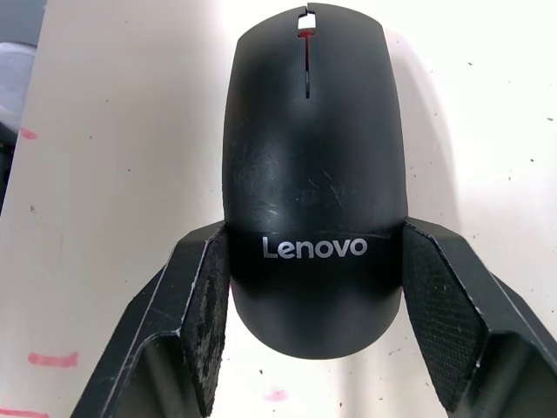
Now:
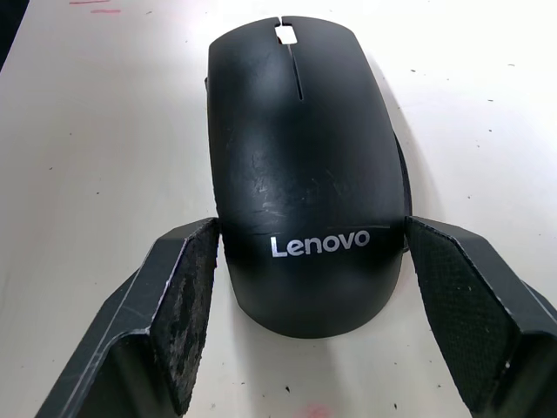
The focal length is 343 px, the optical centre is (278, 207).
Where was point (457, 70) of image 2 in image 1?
[525, 61]
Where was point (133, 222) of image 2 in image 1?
[152, 201]
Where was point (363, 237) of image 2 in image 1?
moved
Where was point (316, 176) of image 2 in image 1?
moved
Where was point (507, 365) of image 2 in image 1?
on the gripper
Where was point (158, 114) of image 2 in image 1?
[182, 84]
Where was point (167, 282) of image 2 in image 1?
on the gripper
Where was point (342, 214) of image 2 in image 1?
moved
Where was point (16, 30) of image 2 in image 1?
out of view
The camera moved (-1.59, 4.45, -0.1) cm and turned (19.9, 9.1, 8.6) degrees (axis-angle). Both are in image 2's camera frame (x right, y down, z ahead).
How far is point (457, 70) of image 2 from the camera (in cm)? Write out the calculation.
In image 1: (525, 61)
Lens distortion: small
Corrected for the turn = (525, 61) rotated by (-19.9, -9.1, -8.6) degrees = (422, 169)
Shift in y = 169 - 70 = 99 px
Pixels from centre = 169 - 207 = -38 px
Depth = (focal length · move down - pixels from centre · move ahead) / shift = (343 · 4.45 - (-38) · (-0.1)) / 99 = (1526.35 - 3.8) / 99 = 1522.55 / 99 = 15.4 cm
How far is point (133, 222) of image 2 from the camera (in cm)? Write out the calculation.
In image 1: (152, 201)
Lens distortion: small
Corrected for the turn = (152, 201) rotated by (-19.9, -9.1, -8.6) degrees = (84, 356)
Shift in y = 356 - 222 = 134 px
Pixels from centre = 356 - 207 = 149 px
Depth = (focal length · move down - pixels from centre · move ahead) / shift = (343 · 4.45 - 149 · (-0.1)) / 134 = (1526.35 - (-14.9)) / 134 = 1541.25 / 134 = 11.5 cm
